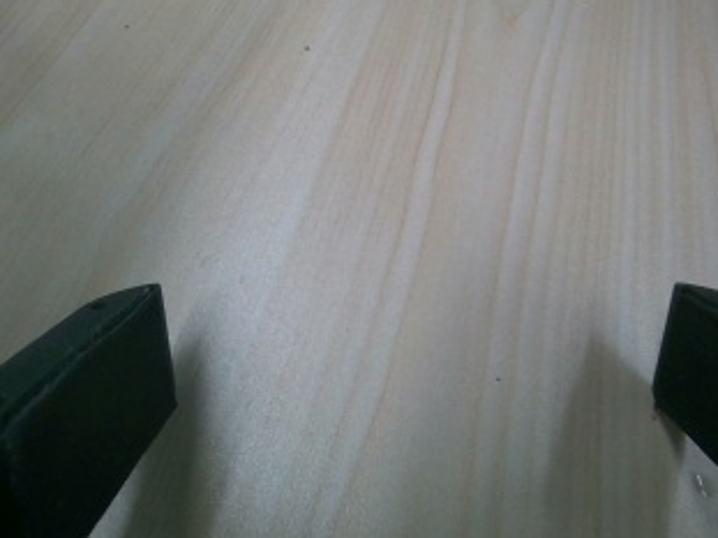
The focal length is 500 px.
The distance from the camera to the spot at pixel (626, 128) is 13.0 centimetres.
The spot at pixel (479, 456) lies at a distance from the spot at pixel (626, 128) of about 9.3 centimetres.
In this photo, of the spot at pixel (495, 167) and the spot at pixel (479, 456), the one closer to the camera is the spot at pixel (479, 456).
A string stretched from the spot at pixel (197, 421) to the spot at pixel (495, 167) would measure 8.9 centimetres.
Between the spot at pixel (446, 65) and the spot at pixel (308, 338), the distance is 8.7 centimetres.
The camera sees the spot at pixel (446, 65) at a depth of 13.9 centimetres.
